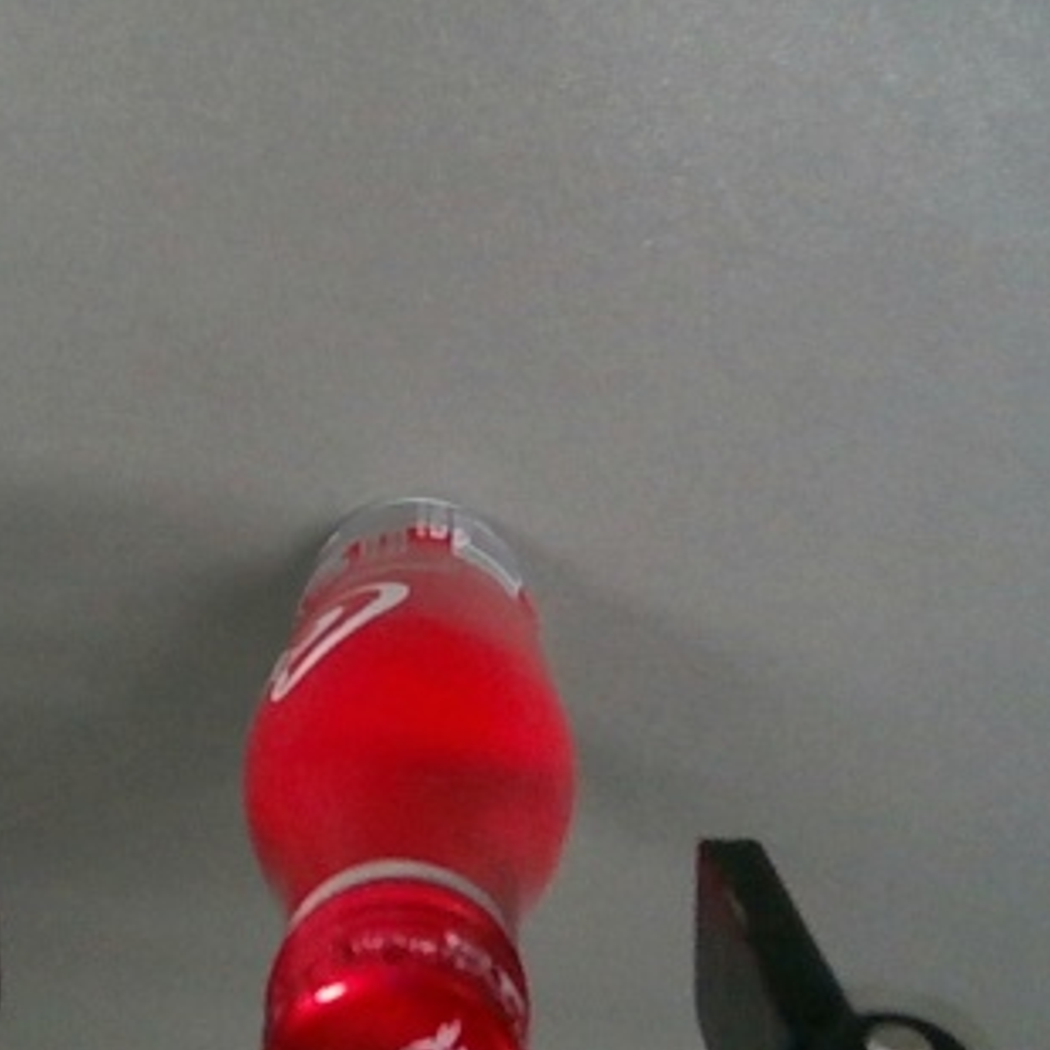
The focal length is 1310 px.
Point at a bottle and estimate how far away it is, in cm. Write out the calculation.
Pixel: (408, 746)
Endpoints: (255, 846), (560, 846)
Size in the image = 560 - 255 = 305 px
Physical size: about 4.2 cm
Depth = focal length * physical size / size in the image = 1310 * 4.2 / 305 = 18.0 cm
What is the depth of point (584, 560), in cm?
30.8
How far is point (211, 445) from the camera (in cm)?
30.5
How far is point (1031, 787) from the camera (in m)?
0.315
